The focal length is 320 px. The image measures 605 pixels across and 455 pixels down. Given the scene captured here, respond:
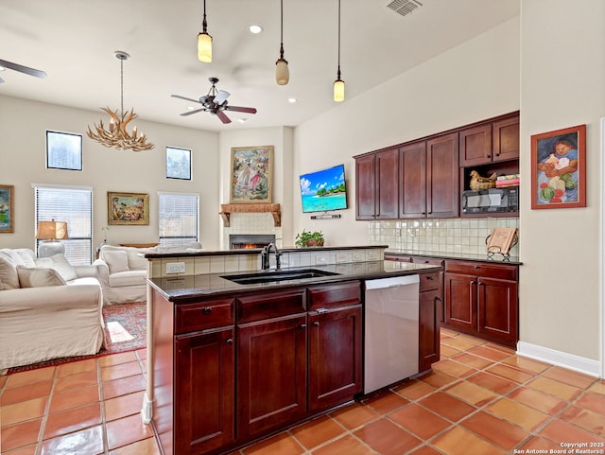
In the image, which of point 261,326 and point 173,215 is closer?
point 261,326

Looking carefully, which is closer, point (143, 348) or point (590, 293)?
point (590, 293)

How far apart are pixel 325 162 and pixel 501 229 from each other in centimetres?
389

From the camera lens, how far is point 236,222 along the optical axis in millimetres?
8141

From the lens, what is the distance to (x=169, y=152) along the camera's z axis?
7.82 meters

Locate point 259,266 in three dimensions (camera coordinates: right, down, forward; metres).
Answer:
(-0.34, 0.31, 2.55)

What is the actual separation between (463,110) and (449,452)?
3.95m

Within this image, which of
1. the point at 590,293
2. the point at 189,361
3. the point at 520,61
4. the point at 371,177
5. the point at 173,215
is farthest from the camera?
the point at 173,215

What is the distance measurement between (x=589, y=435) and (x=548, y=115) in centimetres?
266

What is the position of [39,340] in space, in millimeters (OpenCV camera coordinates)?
(-2493, 1065, 3070)

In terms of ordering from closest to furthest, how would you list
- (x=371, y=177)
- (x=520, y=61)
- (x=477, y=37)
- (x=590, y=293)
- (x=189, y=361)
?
(x=189, y=361)
(x=590, y=293)
(x=520, y=61)
(x=477, y=37)
(x=371, y=177)

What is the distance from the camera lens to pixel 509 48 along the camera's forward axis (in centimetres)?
378

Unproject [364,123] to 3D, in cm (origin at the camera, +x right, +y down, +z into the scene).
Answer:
(113, -189, 591)

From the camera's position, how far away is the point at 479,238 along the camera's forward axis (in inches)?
162

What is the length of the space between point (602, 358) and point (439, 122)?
3250mm

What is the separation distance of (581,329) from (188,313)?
3.31 metres

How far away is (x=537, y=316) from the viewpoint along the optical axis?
3150 mm

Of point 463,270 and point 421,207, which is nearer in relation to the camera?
point 463,270

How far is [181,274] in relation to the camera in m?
2.24

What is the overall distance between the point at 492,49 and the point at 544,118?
139cm

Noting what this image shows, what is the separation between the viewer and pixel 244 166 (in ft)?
26.3

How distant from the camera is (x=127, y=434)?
2.03 meters

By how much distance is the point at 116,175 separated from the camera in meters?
7.12
